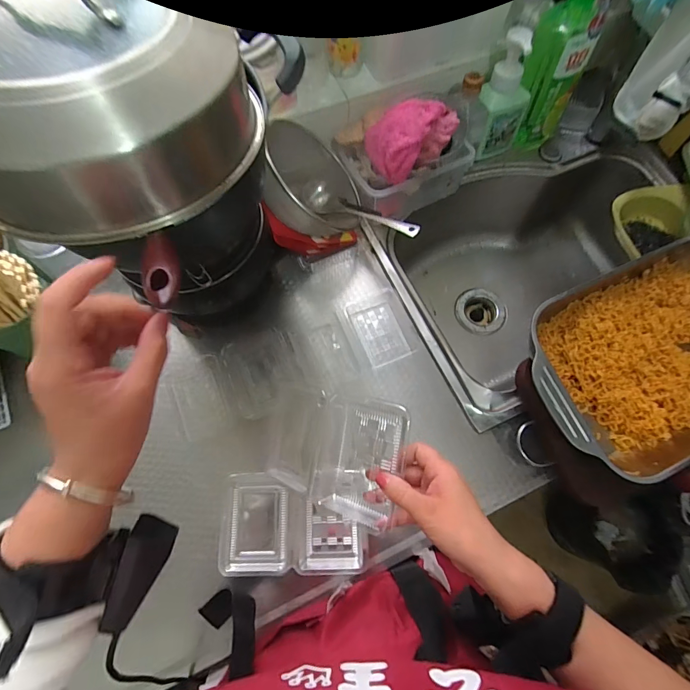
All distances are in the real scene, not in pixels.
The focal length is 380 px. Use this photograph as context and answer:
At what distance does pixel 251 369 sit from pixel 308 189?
11.79 inches

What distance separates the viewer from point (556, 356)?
52.9 cm

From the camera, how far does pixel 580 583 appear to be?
1103 millimetres

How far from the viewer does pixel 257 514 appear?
0.488 m

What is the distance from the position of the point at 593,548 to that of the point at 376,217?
107.5 centimetres

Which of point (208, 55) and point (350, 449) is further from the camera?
point (350, 449)

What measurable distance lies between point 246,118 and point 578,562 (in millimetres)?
1381

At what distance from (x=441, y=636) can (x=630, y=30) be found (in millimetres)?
974

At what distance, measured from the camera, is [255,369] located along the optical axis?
55.1 centimetres

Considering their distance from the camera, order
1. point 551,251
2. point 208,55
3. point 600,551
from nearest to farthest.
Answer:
point 208,55
point 551,251
point 600,551

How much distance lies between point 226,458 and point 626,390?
1.792ft

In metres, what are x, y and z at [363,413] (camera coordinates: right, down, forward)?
(0.018, 0.070, 0.377)

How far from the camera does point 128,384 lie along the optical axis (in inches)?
8.74

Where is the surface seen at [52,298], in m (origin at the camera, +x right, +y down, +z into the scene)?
(-0.151, -0.024, 0.196)

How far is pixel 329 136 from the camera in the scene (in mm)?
611

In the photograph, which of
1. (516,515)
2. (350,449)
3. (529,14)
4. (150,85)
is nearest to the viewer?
(150,85)

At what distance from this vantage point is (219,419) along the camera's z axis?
52.7 cm

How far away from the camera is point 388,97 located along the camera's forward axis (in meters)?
0.585

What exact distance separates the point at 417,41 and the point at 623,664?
2.389ft

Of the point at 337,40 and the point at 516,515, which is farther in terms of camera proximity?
the point at 516,515

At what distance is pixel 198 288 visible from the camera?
452mm

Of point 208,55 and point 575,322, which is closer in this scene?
point 208,55

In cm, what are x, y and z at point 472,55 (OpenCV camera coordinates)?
(20.1, -45.6, 59.8)
